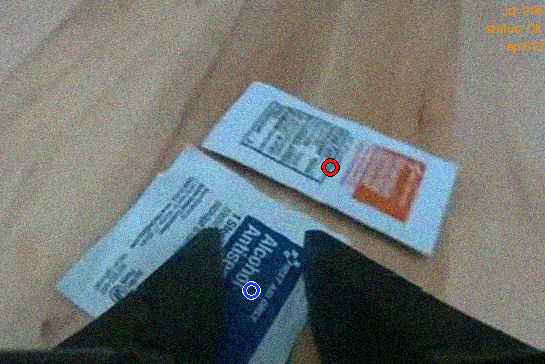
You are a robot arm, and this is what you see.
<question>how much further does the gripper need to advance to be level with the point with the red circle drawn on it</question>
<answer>2.3 centimetres.</answer>
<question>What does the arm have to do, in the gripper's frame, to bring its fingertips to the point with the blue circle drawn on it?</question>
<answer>Left: 0.3 centimetres / down: 0.5 centimetres / back: 0.6 centimetres.</answer>
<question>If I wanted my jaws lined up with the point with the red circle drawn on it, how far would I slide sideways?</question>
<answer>Right: 1.9 centimetres.</answer>
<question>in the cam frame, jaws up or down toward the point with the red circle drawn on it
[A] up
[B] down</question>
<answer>A</answer>
